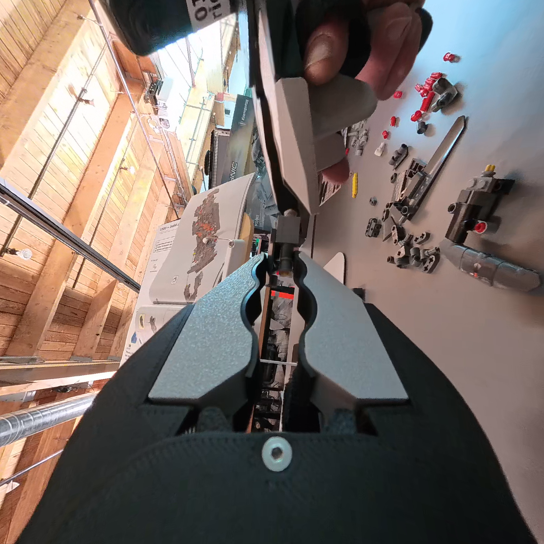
**What's the spatial distance between the surface at <84, 399> and the surface at <176, 352>?**
427.6 cm

**Estimate the distance between the camera and the surface at <84, 399>.**
323.0 cm

**Is it the surface at <44, 33> or the surface at <144, 121> that's farther from the camera?**
the surface at <144, 121>

**What's the camera-distance offset of the surface at <481, 94> beyond the surface at <346, 395>?**
12.0 cm

**Compute the depth of the surface at <110, 433> in camera coordinates.**
5.6 cm

**what depth is the surface at <176, 352> at**
7.5 cm

